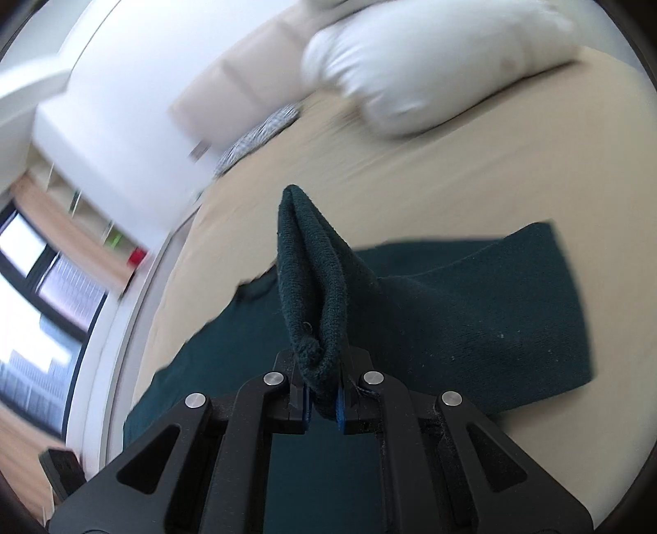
Compute the norm of the vector from the surface at (429, 131) to the surface at (437, 84). Report lengths in inches. Digits only.
5.2

Report the depth value at the surface at (160, 251). Report lengths in inches. Digits only.
62.3

With the surface at (398, 202) as zero, what's the depth of the surface at (221, 275), in inches? Digits only.
7.9

